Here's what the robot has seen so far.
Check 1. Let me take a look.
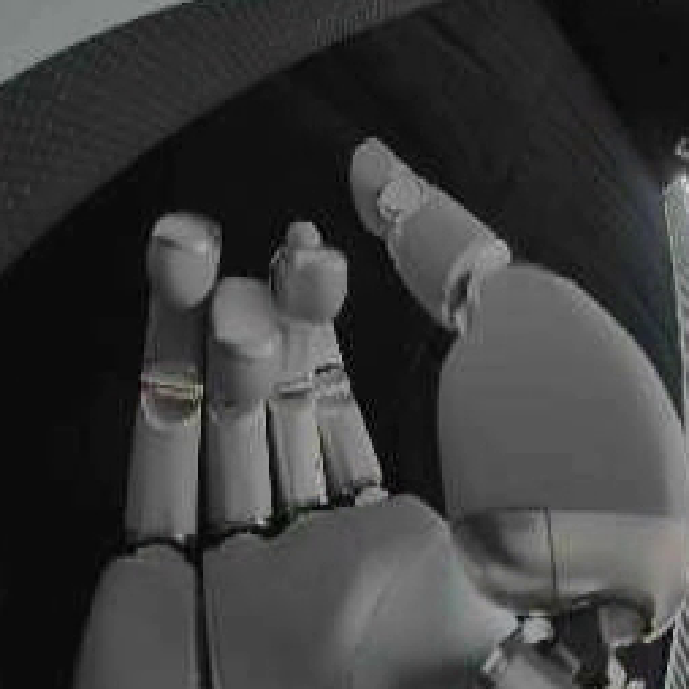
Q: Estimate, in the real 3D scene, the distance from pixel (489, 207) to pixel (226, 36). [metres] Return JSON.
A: {"value_m": 1.08}
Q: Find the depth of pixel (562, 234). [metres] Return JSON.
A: {"value_m": 1.24}
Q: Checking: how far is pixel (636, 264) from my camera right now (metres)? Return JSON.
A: {"value_m": 1.42}
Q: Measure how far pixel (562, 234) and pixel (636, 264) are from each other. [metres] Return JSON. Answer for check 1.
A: {"value_m": 0.62}
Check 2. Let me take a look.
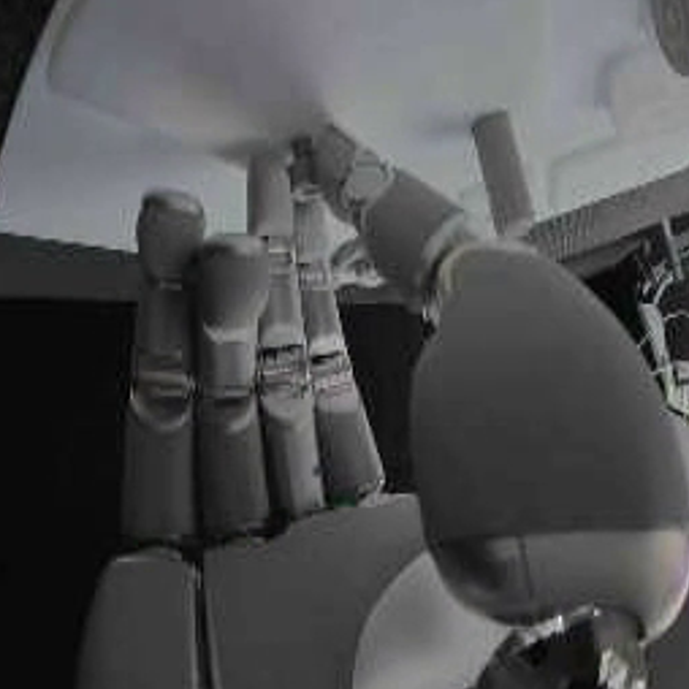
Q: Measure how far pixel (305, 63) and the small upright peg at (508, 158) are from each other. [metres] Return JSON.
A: {"value_m": 0.08}
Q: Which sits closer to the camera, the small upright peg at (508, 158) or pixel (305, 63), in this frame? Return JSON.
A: {"value": "pixel (305, 63)"}
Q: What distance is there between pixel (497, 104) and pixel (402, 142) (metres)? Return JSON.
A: {"value_m": 0.04}
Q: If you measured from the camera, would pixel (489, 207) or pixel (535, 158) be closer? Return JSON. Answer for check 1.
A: {"value": "pixel (489, 207)"}
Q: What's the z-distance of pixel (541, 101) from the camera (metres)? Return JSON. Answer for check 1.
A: {"value_m": 1.44}
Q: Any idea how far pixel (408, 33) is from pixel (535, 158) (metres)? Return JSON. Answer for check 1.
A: {"value_m": 0.67}
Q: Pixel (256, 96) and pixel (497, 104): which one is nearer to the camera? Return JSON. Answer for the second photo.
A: {"value": "pixel (256, 96)"}
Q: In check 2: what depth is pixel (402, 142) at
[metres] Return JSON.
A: {"value_m": 0.13}
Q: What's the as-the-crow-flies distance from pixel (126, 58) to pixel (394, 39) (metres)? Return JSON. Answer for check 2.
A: {"value_m": 0.07}
